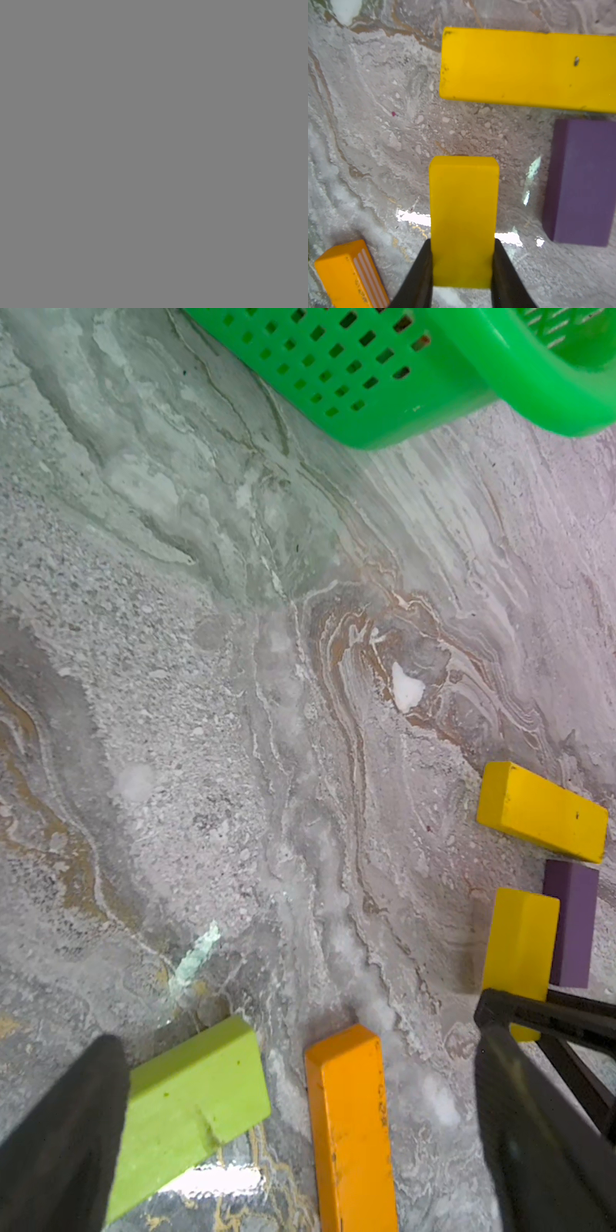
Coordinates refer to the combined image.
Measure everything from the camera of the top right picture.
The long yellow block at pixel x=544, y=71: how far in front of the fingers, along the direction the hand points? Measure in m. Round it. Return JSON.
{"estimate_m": 0.02}
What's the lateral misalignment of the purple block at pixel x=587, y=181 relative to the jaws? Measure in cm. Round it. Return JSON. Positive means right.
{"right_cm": 6}
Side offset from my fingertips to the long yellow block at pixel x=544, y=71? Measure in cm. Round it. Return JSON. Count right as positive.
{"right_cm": 4}
